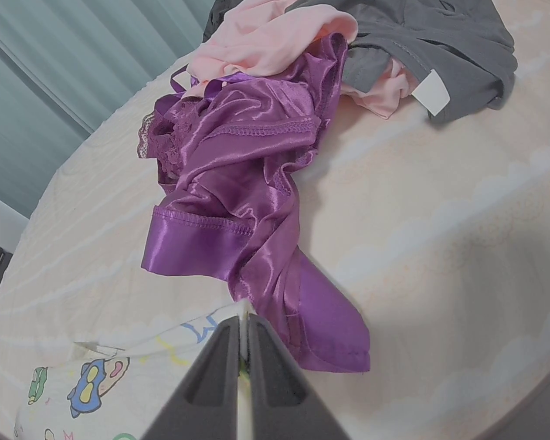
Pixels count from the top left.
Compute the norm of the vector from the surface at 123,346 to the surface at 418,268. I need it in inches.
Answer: 8.4 inches
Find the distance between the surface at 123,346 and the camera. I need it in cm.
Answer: 14.8 centimeters
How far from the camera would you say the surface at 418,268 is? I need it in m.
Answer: 0.105 meters
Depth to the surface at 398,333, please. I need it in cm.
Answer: 9.5 centimeters
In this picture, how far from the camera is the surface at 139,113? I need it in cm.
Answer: 54.1 centimeters
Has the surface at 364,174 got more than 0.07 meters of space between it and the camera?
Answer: yep
